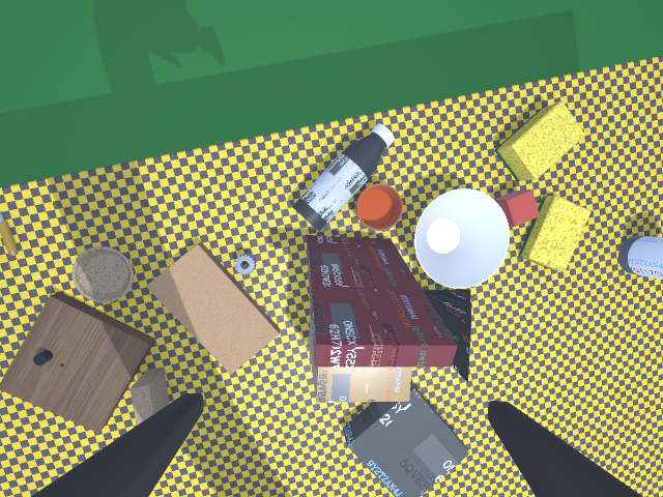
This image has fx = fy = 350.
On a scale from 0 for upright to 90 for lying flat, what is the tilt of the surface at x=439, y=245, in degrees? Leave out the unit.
89
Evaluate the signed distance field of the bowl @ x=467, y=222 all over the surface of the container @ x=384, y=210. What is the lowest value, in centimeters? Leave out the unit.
2.5
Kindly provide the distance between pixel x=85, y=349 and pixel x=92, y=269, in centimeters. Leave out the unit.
9.9
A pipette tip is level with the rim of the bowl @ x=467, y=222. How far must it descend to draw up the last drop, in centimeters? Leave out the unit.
5.5
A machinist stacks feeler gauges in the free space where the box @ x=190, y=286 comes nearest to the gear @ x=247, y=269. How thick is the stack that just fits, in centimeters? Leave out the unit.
1.3
